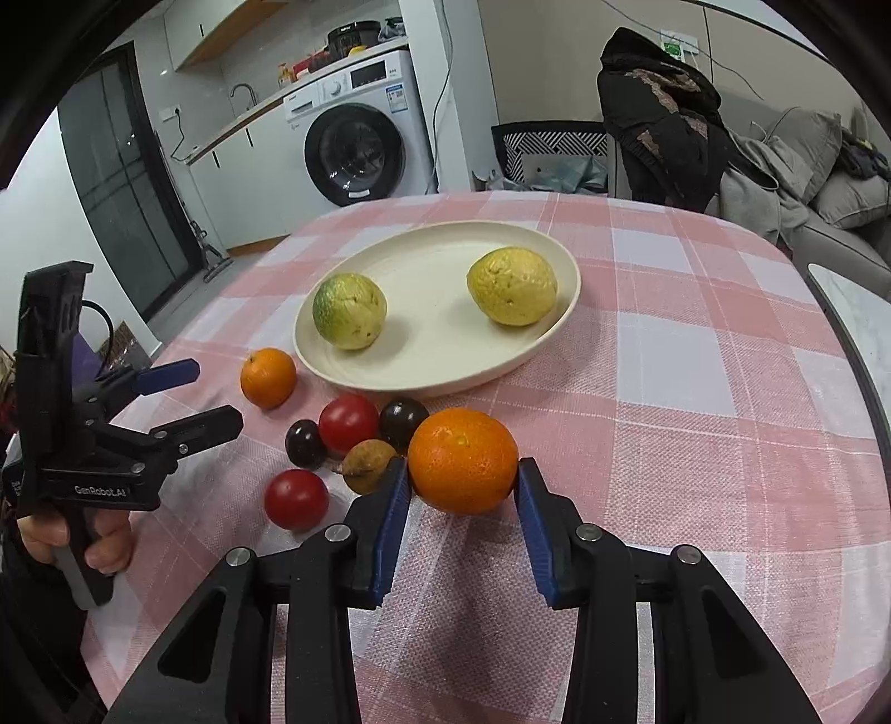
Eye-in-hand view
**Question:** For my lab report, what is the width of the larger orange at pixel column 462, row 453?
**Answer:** 1.5 inches

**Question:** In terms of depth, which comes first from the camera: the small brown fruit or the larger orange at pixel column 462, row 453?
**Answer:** The larger orange

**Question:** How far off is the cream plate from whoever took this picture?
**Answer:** 8.1 inches

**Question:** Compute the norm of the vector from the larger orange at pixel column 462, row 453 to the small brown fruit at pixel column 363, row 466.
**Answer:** 2.0 inches

